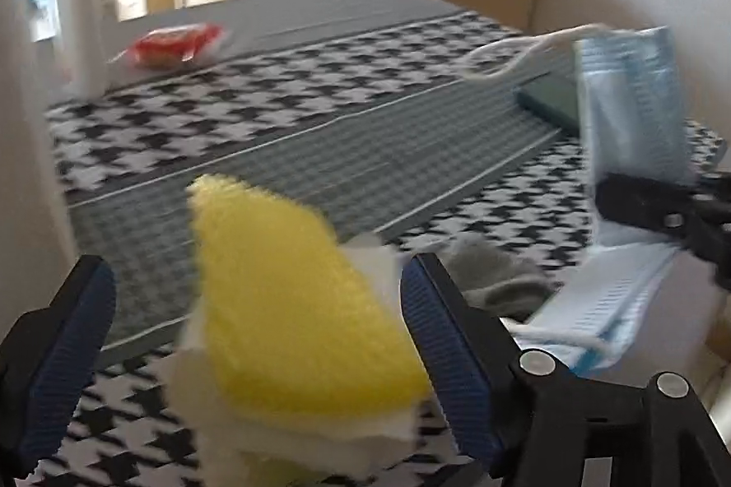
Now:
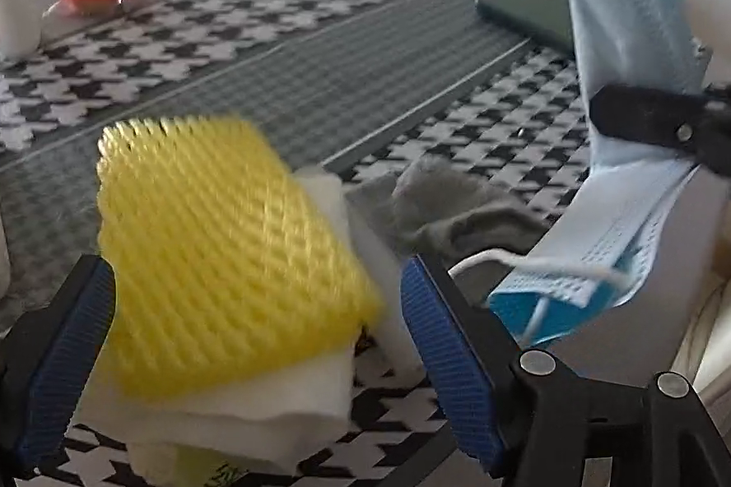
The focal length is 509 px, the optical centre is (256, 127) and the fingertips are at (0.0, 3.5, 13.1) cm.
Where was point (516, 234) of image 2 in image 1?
[537, 303]
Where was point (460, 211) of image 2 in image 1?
[494, 282]
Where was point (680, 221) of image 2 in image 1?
[665, 300]
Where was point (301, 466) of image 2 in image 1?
out of view
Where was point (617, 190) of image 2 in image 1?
[611, 268]
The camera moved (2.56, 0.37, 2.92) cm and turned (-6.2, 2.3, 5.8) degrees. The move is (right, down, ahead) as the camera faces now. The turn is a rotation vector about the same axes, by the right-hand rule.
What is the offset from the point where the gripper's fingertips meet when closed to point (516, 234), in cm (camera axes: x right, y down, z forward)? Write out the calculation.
In image 1: (537, 303)
Lens distortion: too large to triangulate
Estimated depth ≈ 18.2 cm
Right of the camera ≈ 10.5 cm
Down from the camera ≈ 4.3 cm
From the fingertips = (right, down, depth) - fingertips = (10.5, 4.3, 18.2) - (0.0, 3.5, 13.1) = (10.5, 0.8, 5.1) cm
Would the fingertips close on that exact spot? no
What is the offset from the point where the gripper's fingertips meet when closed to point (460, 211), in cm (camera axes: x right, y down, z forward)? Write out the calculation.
In image 1: (494, 282)
Lens distortion: too large to triangulate
Estimated depth ≈ 19.2 cm
Right of the camera ≈ 8.3 cm
Down from the camera ≈ 3.4 cm
From the fingertips = (right, down, depth) - fingertips = (8.3, 3.4, 19.2) - (0.0, 3.5, 13.1) = (8.3, -0.1, 6.1) cm
Would the fingertips close on that exact spot? no
